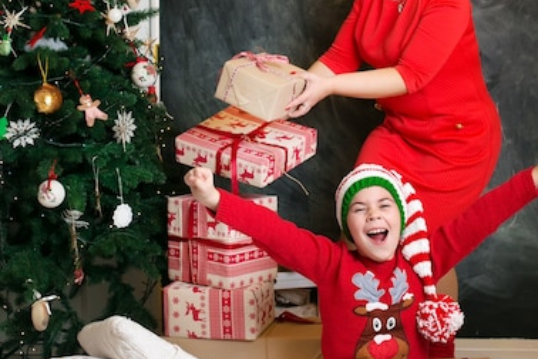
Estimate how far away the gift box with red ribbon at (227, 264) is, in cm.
358.4
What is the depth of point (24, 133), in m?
3.604
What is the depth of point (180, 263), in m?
3.648
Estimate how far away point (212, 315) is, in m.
3.531
